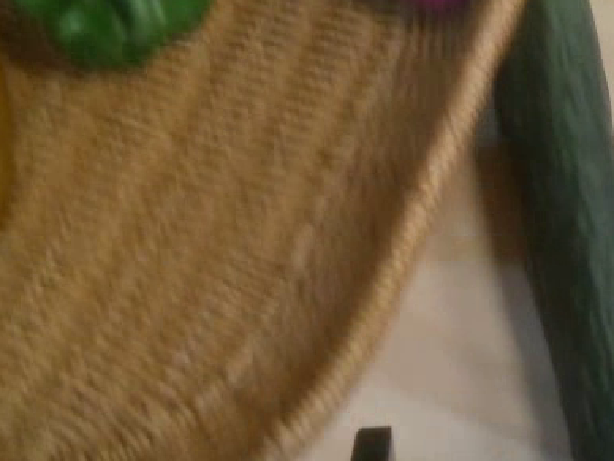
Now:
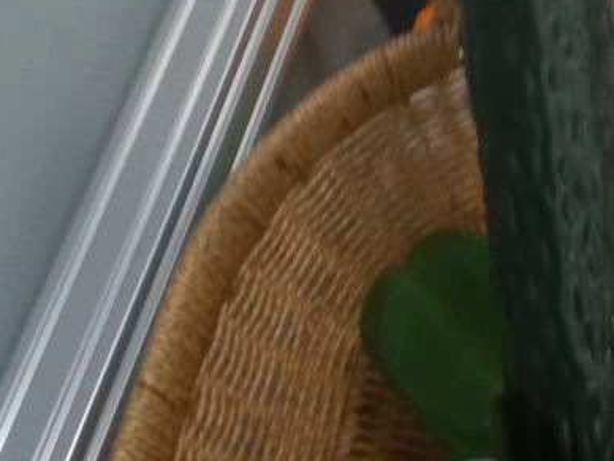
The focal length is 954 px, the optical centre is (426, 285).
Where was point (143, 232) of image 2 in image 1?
out of view
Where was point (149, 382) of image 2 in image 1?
out of view
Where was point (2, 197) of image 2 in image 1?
out of view
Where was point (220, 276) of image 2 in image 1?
out of view
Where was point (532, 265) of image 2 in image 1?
out of view
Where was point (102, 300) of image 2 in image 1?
out of view
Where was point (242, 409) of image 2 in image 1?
out of view
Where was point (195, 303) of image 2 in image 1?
out of view
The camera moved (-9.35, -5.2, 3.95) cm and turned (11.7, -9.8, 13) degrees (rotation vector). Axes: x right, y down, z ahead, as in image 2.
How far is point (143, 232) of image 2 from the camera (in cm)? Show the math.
Same point in image 1: out of view, so can't triangulate
Estimated depth: about 39.4 cm
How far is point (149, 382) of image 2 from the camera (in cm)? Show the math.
Same point in image 1: out of view, so can't triangulate
Estimated depth: about 31.5 cm
